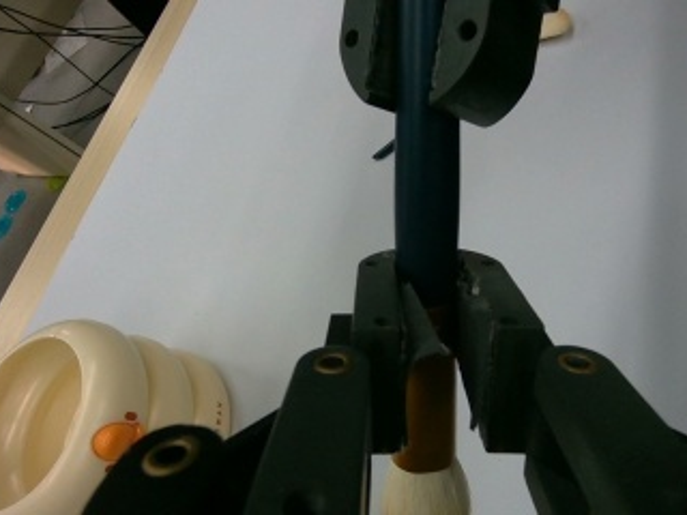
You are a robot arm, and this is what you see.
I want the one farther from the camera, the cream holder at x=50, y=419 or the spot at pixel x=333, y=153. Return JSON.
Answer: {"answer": "spot at pixel x=333, y=153"}
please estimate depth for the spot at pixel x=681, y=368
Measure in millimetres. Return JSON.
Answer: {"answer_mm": 199}
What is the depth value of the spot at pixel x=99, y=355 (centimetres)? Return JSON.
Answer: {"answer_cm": 23.2}
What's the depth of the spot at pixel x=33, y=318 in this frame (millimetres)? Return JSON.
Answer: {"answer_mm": 431}
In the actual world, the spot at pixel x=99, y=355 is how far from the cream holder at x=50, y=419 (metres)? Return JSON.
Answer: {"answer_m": 0.077}
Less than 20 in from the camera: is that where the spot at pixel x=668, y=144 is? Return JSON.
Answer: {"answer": true}
